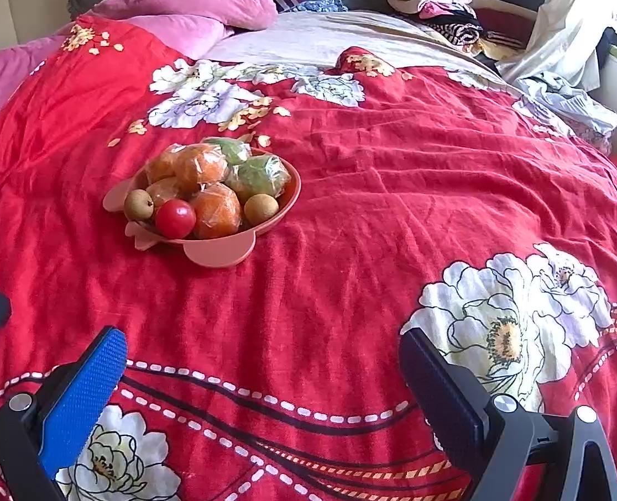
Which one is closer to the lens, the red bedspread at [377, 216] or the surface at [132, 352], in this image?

The surface at [132, 352]

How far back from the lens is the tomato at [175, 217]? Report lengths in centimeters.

21.2 cm

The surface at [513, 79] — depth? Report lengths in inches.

47.9 in

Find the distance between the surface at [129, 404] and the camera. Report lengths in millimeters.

152 mm

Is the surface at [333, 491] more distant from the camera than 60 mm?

Yes

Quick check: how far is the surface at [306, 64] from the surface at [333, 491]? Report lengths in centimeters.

67.7 cm

